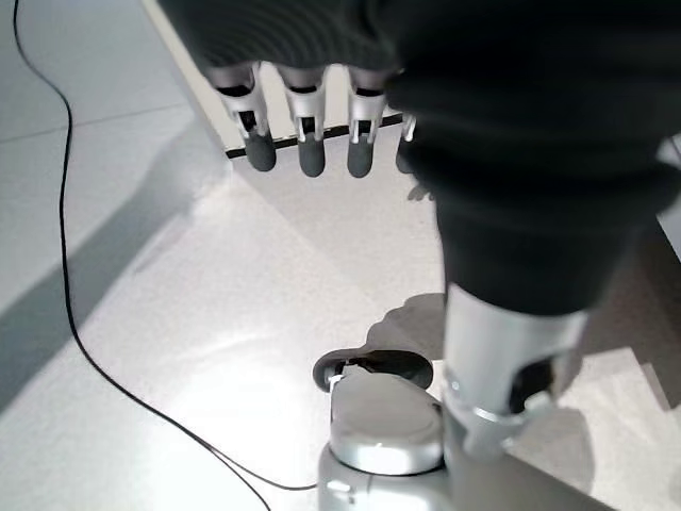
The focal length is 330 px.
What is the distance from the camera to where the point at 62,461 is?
518 millimetres

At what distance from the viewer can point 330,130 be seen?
24.98 inches

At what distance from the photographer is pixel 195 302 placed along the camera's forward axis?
0.571m

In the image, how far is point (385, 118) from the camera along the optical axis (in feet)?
2.111

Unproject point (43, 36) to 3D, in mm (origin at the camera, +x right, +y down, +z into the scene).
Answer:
(-665, -558, 734)

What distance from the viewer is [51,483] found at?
511 mm

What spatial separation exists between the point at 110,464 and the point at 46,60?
85.2 cm

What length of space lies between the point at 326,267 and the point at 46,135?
0.644 meters

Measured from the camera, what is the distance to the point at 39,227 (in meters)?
0.619

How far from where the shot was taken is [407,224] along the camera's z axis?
0.593 metres

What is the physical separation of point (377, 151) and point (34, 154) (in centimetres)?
68.9

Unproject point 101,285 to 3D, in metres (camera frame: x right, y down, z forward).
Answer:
(-0.421, 0.005, 0.587)

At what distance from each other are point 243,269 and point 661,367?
2.289 ft

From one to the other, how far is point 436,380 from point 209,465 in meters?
0.379

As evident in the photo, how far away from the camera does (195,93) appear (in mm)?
490

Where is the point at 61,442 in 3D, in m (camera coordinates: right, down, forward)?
(-0.442, 0.256, 0.526)

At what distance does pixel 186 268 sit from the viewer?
0.588 metres

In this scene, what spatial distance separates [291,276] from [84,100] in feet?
1.941
